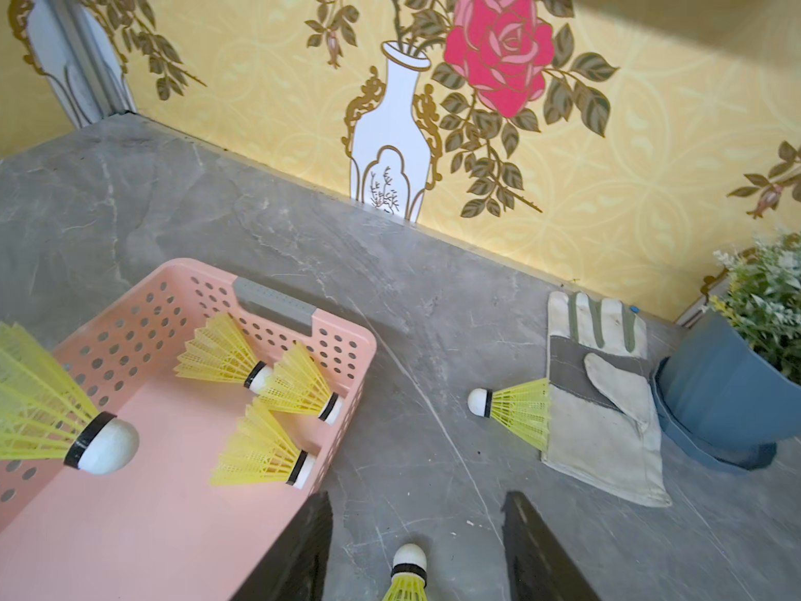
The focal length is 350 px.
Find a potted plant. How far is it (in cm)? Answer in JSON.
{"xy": [779, 366], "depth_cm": 32.6}
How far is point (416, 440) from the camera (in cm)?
34.6
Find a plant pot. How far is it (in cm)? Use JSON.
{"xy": [731, 401], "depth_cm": 33.7}
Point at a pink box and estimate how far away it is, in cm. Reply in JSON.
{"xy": [50, 540], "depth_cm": 25.4}
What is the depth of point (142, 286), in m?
0.303
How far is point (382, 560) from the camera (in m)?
0.279
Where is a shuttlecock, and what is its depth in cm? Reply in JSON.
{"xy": [518, 405], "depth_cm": 34.1}
